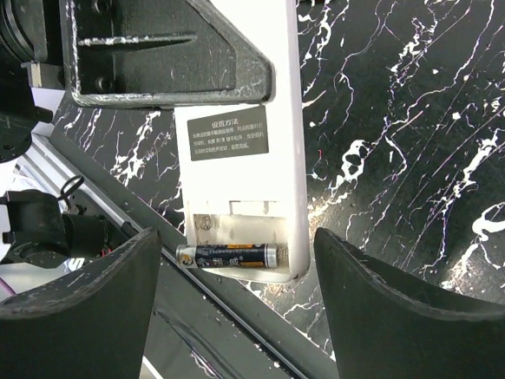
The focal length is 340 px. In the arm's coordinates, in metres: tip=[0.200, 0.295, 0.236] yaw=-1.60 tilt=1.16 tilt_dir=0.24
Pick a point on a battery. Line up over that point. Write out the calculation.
Battery: at (190, 255)
Going straight down, the gripper lands at: (238, 237)
Error right in the picture ≈ -0.013 m
Error up in the picture ≈ -0.008 m
Picture right, in the arm's axes = (cos(yaw), sin(yaw)) = (cos(-1.60), sin(-1.60)) = (-0.029, -1.000)
Picture up, in the arm's axes = (-sin(yaw), cos(yaw)) = (1.000, -0.029)
Move = error right * picture right + error up * picture up = -0.013 * (-0.029, -1.000) + (-0.008) * (1.000, -0.029) = (-0.008, 0.013) m
New position = tip + move = (0.200, 0.295) + (-0.008, 0.013) = (0.192, 0.308) m
Length of the move = sqrt((-0.008)^2 + 0.013^2) = 0.015 m
Lined up to begin with (within 0.02 m)? 0.015 < 0.02, so yes
